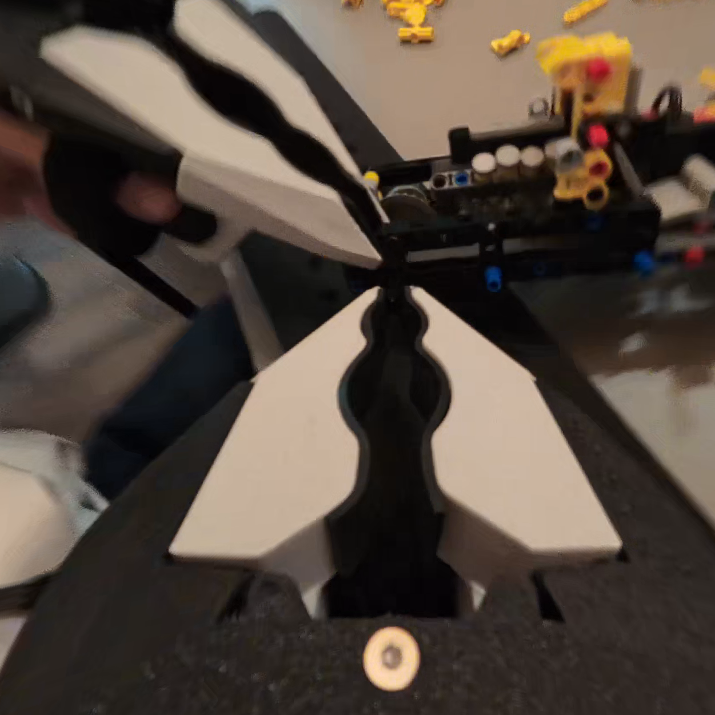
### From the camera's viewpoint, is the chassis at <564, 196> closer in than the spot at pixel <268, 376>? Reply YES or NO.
NO

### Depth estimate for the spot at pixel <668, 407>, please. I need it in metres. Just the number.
0.167

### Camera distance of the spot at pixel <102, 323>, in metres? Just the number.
1.328

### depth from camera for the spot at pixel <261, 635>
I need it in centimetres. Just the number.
5.4

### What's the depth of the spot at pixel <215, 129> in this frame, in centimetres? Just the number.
13.2

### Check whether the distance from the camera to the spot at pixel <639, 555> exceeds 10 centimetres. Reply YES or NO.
NO

